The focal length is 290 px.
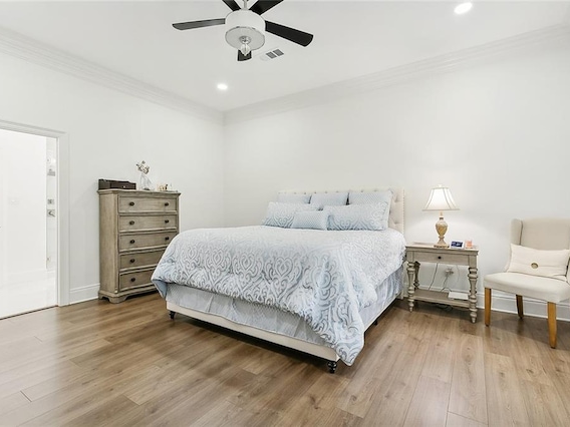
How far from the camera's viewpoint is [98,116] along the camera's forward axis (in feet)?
12.1

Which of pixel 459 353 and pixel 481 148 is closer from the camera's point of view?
pixel 459 353

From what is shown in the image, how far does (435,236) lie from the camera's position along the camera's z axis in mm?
3508

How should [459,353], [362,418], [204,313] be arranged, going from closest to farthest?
[362,418] → [459,353] → [204,313]

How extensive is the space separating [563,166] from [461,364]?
7.49 feet

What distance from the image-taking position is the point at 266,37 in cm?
300

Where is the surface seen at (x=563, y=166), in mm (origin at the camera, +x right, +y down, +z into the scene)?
(2721, -456, 2887)

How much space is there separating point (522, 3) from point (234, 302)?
11.5ft

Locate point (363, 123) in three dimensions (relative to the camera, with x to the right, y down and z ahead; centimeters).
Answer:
(107, -122, 401)

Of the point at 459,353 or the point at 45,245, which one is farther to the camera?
the point at 45,245

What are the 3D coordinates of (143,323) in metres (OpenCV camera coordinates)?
(-1.37, 1.06, 2.83)

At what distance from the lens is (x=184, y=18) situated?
8.95 feet

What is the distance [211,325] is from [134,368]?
85 cm

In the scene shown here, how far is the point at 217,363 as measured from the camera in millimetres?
2080

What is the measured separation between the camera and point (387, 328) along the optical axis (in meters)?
2.71

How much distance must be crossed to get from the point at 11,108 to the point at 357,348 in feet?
12.9

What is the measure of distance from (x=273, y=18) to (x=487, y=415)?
3299 mm

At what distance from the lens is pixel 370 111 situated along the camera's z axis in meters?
3.96

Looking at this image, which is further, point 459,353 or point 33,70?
point 33,70

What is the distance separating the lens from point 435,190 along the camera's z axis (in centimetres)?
319

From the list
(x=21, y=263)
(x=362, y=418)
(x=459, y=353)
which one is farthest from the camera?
(x=21, y=263)

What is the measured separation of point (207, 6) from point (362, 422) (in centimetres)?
323

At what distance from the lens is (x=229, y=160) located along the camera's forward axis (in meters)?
5.39
